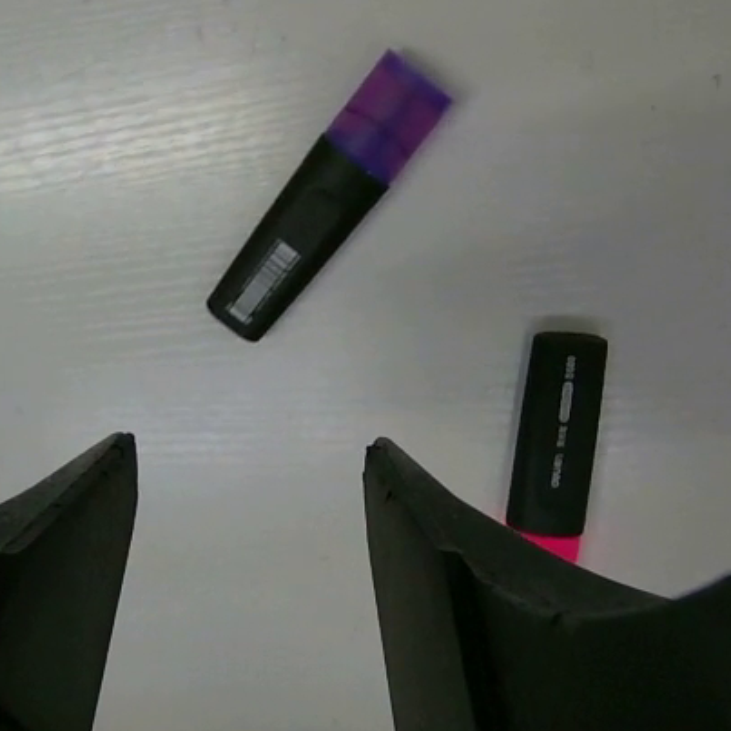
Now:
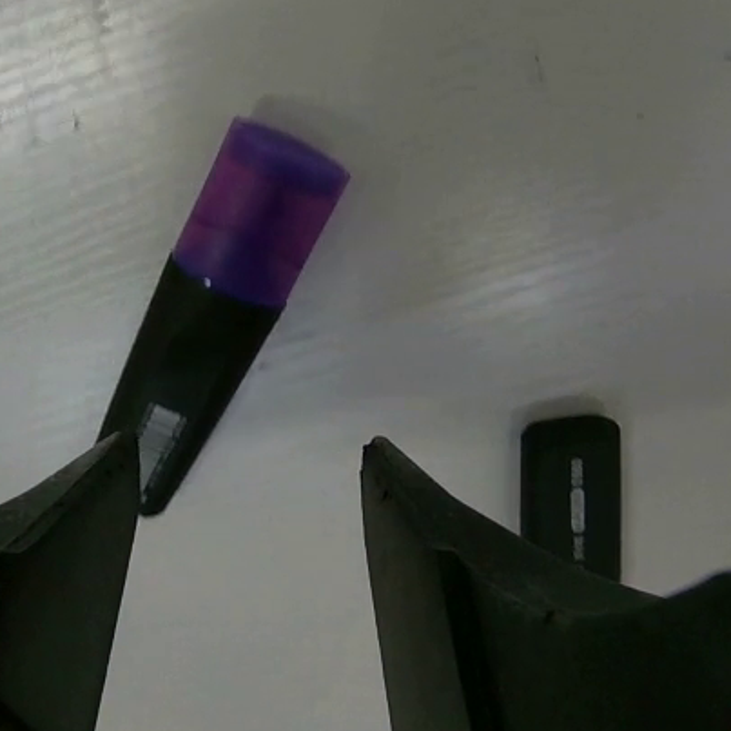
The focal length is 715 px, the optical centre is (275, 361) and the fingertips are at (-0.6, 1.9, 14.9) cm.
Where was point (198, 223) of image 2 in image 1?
[349, 112]
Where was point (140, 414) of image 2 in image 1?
[267, 248]
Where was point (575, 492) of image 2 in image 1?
[567, 385]
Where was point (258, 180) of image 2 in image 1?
[397, 89]
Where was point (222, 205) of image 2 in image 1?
[370, 101]
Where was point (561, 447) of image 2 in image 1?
[561, 350]
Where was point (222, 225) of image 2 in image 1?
[367, 115]
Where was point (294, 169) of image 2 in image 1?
[423, 85]
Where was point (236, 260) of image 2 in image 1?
[369, 142]
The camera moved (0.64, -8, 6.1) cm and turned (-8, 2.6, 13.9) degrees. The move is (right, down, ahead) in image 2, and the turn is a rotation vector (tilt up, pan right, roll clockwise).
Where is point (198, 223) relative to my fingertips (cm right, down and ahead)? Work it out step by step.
Match in image 1: (349, 112)
Lens distortion: small
With the camera's turn undone = (349, 112) rotated by (8, -2.6, -13.9) degrees = (242, -12)
Disparity in y = -12 − 223 = -235 px
Pixels from centre = -12 − 361 = -373 px
Depth = (focal length × move down − pixels from centre × move ahead) ÷ disparity = (715 × (-8) − (-373) × 6.1) ÷ (-235) = (-5720 − (-2275.3)) ÷ (-235) = -3444.7 ÷ (-235) = 14.7 cm
Right of the camera = (x − centre x) × depth ÷ focal length = (198 − 275) × 14.7 ÷ 715 = -1.6 cm
Down from the camera = (y − centre y) × depth ÷ focal length = (223 − 361) × 14.7 ÷ 715 = -2.8 cm
Offset = (right, down, depth) − fingertips = (-1.6, -2.8, 14.7) − (-0.6, 1.9, 14.9) = (-1.0, -4.7, -0.2) cm
Would closing now pinch that exact spot? no
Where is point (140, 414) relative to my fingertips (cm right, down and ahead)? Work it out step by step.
Match in image 1: (267, 248)
Lens distortion: small
With the camera's turn undone = (267, 248) rotated by (8, -2.6, -13.9) degrees = (194, 153)
Disparity in y = 153 − 414 = -261 px
Pixels from centre = 153 − 361 = -208 px
Depth = (focal length × move down − pixels from centre × move ahead) ÷ disparity = (715 × (-8) − (-208) × 6.1) ÷ (-261) = (-5720 − (-1268.8)) ÷ (-261) = -4451.2 ÷ (-261) = 17.1 cm
Right of the camera = (x − centre x) × depth ÷ focal length = (140 − 275) × 17.1 ÷ 715 = -3.2 cm
Down from the camera = (y − centre y) × depth ÷ focal length = (414 − 361) × 17.1 ÷ 715 = 1.3 cm
Offset = (right, down, depth) − fingertips = (-3.2, 1.3, 17.1) − (-0.6, 1.9, 14.9) = (-2.6, -0.6, 2.2) cm
Would closing now pinch that exact spot? no
